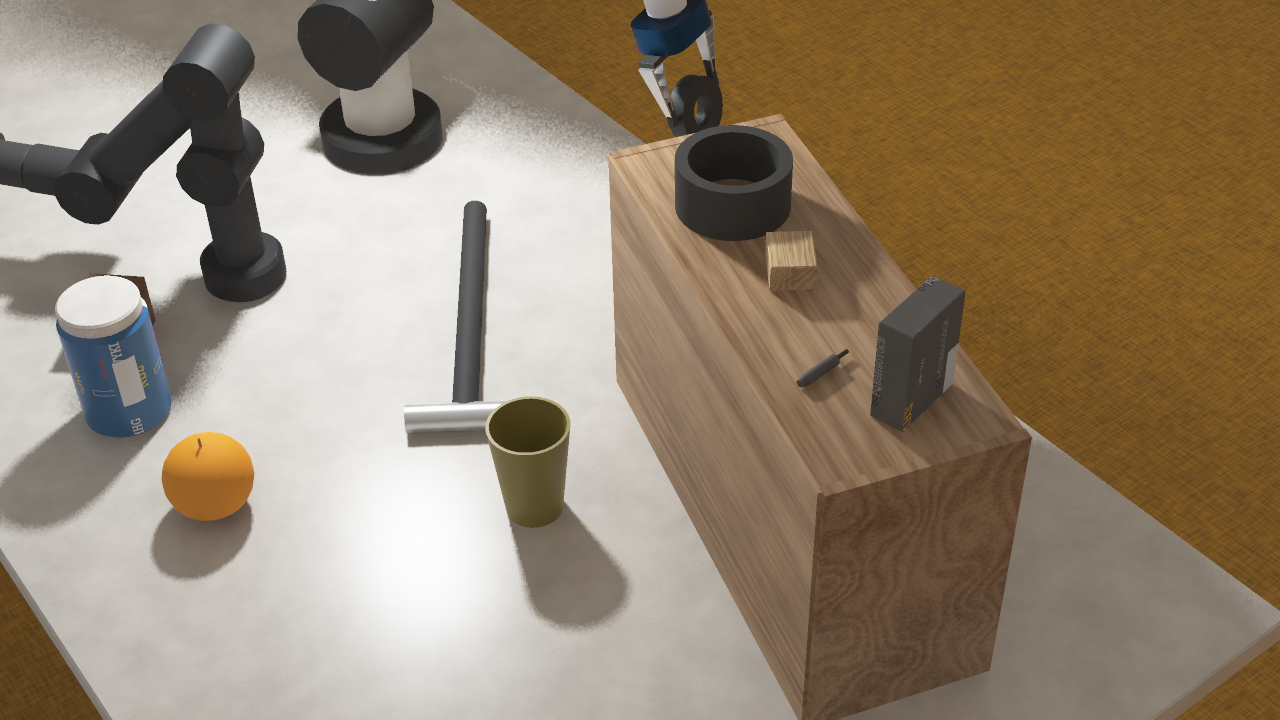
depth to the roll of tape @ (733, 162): 1.5 m
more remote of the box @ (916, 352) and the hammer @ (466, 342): The hammer
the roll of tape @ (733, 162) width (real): 0.1 m
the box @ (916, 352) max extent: 0.1 m
